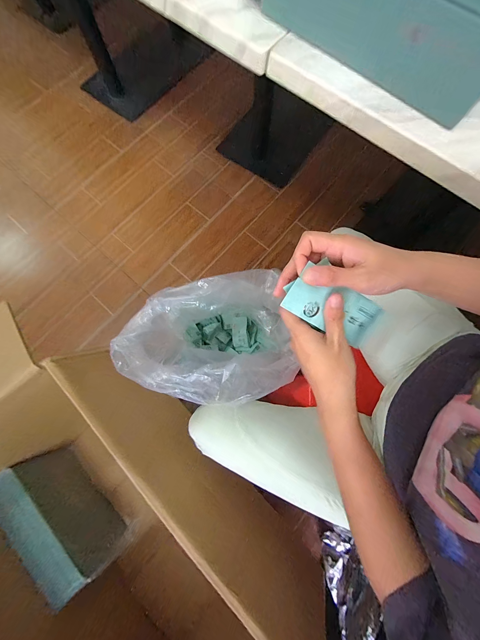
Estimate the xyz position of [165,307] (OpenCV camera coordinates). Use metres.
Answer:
(-0.168, -0.029, 0.566)

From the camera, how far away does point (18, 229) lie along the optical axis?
44.87 inches

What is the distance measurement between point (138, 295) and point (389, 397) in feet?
3.076

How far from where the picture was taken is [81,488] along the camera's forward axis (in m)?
0.827

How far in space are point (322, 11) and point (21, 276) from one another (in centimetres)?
131.3

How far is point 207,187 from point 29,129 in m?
0.961

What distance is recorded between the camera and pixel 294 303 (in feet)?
0.889

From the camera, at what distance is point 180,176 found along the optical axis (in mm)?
1163

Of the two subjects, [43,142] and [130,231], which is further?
[43,142]

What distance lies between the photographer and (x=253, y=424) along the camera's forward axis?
0.442 meters

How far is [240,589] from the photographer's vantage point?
1.335 feet

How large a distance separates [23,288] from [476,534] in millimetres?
1438

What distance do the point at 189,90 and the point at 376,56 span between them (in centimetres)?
127.9

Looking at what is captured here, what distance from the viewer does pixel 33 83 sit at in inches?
49.84

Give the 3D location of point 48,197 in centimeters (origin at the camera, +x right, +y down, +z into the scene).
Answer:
(-89.4, -57.3, 117.3)

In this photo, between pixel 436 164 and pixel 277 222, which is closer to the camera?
pixel 436 164

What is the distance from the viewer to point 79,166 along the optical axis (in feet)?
4.007

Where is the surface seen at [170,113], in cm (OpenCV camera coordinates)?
(-34.2, -102.1, 124.2)

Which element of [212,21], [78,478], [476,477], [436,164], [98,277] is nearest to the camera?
[476,477]

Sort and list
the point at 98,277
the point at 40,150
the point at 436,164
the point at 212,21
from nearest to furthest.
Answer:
the point at 436,164 → the point at 212,21 → the point at 98,277 → the point at 40,150

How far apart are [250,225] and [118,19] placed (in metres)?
1.009

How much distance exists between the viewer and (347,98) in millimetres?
366
